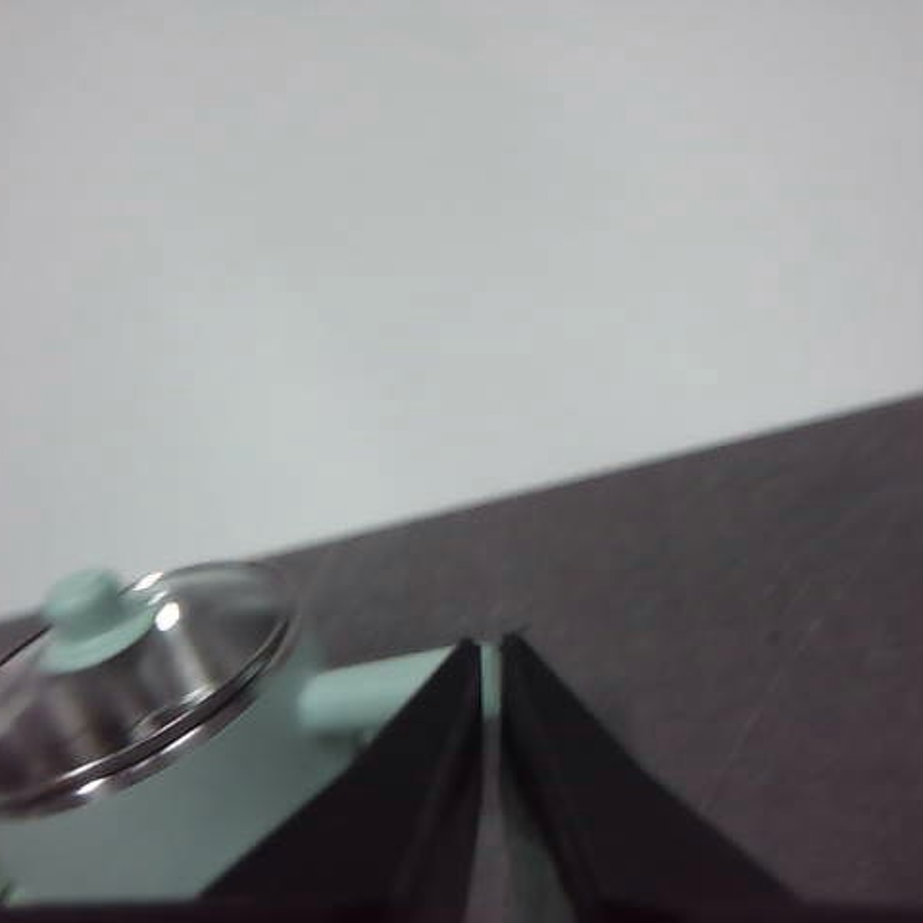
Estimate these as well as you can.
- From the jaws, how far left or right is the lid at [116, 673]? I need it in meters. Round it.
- Left: 0.15 m
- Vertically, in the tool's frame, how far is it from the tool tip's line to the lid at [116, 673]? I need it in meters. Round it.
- Down: 0.13 m
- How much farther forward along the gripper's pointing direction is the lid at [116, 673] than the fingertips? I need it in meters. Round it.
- ~0.19 m
